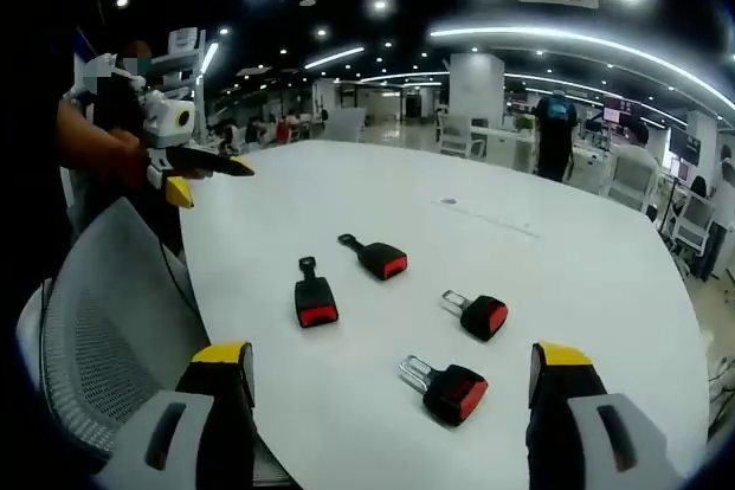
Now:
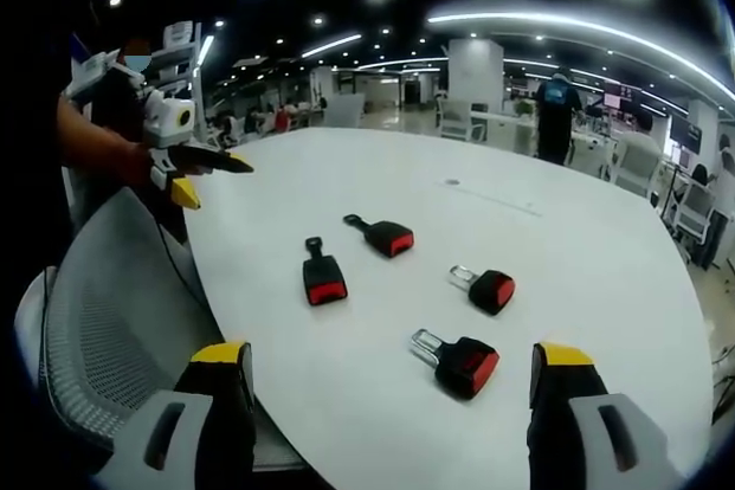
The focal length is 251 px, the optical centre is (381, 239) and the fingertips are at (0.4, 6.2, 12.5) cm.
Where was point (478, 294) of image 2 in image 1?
[470, 320]
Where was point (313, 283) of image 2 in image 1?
[304, 305]
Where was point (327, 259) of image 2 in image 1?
[319, 281]
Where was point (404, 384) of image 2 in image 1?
[393, 408]
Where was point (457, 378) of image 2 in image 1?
[444, 406]
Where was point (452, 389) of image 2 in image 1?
[440, 416]
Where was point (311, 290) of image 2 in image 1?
[303, 312]
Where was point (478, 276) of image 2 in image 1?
[471, 301]
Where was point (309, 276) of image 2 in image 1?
[301, 298]
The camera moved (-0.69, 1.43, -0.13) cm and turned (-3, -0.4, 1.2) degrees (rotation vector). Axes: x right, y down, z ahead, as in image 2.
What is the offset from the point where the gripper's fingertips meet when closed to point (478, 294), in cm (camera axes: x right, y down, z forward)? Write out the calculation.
Match in image 1: (470, 320)
Lens distortion: too large to triangulate
Depth ≈ 28.6 cm
Right of the camera ≈ 11.9 cm
Down from the camera ≈ 6.6 cm
Offset = (right, down, depth) − fingertips = (11.9, 6.6, 28.6) − (0.4, 6.2, 12.5) = (11.5, 0.4, 16.1) cm
Would closing now pinch that exact spot? no
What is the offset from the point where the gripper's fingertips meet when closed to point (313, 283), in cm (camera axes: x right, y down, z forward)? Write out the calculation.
Match in image 1: (304, 305)
Lens distortion: too large to triangulate
Depth ≈ 30.8 cm
Right of the camera ≈ -8.7 cm
Down from the camera ≈ 5.5 cm
Offset = (right, down, depth) − fingertips = (-8.7, 5.5, 30.8) − (0.4, 6.2, 12.5) = (-9.1, -0.7, 18.3) cm
Would closing now pinch that exact spot? no
